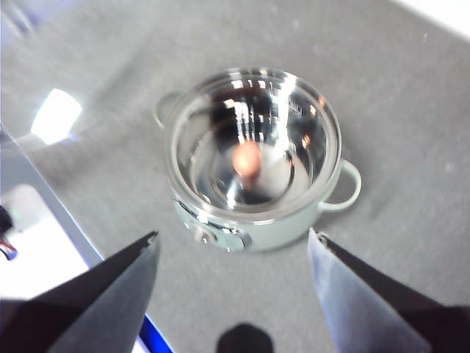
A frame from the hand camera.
Point to the small reddish-brown egg.

[247, 160]

Grasp planning: width of the pot at [258, 214]? Give it in cm.

23.0 centimeters

